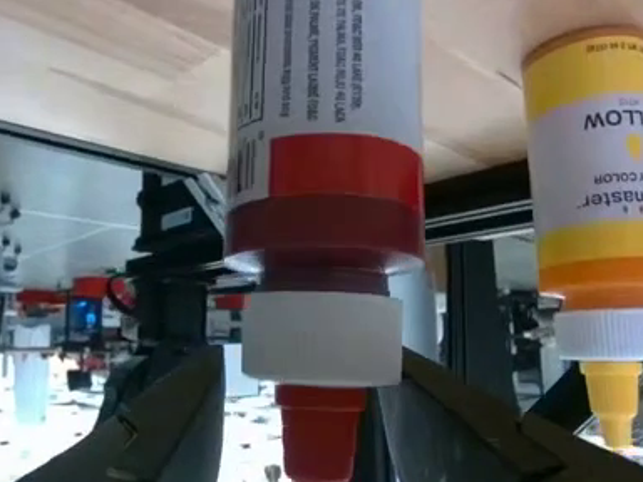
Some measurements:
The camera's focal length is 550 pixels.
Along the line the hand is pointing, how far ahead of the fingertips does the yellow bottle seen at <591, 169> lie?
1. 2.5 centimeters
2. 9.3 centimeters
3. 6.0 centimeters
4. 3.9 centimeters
3.
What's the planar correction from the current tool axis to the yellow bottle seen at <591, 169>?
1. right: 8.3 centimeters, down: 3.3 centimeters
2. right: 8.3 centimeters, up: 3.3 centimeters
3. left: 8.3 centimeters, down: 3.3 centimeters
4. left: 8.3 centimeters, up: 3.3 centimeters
2.
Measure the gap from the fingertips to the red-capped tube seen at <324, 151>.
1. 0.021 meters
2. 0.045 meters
2.
